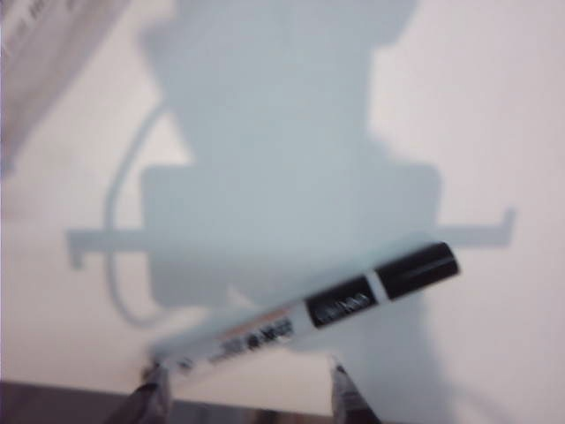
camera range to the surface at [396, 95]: 150 mm
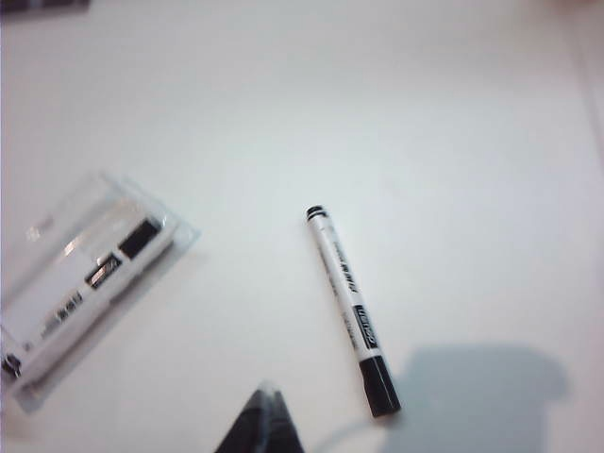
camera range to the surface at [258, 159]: 362 mm
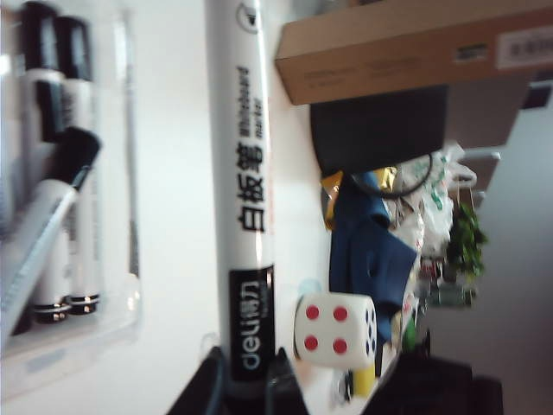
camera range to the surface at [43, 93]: 175 mm
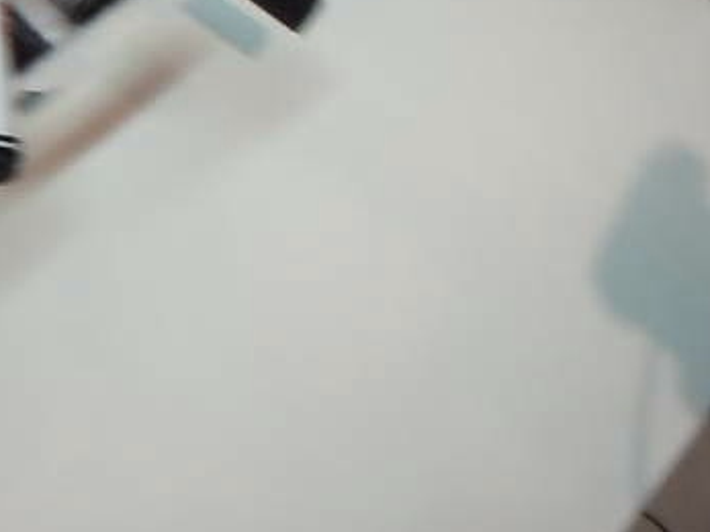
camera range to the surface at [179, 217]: 317 mm
